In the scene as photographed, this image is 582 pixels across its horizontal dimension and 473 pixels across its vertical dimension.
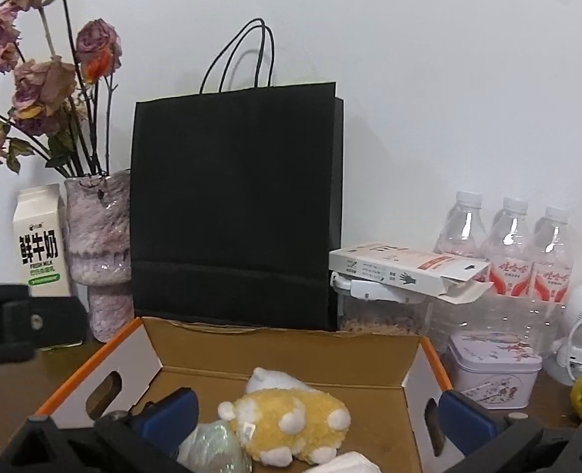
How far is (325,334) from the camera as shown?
1.231 feet

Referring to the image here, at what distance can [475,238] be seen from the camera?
0.417 meters

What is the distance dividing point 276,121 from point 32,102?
0.926 feet

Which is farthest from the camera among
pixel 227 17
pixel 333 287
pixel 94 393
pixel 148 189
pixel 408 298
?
pixel 227 17

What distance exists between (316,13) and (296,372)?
45.6 cm

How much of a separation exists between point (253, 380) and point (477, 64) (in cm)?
45.8

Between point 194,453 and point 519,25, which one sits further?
point 519,25

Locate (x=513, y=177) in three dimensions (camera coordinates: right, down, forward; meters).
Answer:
(0.281, -0.087, 0.411)

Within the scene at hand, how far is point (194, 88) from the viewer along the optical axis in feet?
1.615

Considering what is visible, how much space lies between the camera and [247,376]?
0.397 meters

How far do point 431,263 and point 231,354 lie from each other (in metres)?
0.237

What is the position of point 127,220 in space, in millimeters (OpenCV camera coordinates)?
(-212, -27, 450)

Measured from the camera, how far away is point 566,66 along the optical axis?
36.0cm

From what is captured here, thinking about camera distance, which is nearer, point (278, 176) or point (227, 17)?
point (278, 176)

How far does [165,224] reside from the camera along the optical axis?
41.7 centimetres

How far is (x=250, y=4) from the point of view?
0.451m

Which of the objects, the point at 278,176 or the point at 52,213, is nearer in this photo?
the point at 278,176

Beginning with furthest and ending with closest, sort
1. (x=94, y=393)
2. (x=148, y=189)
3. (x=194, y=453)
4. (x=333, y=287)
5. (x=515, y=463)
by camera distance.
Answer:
1. (x=148, y=189)
2. (x=333, y=287)
3. (x=94, y=393)
4. (x=194, y=453)
5. (x=515, y=463)

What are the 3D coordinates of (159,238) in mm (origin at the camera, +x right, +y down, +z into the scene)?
(-157, -2, 422)

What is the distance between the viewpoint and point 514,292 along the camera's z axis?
0.385m

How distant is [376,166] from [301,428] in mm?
331

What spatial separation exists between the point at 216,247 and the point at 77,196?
0.208 meters

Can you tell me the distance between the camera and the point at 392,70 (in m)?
0.427
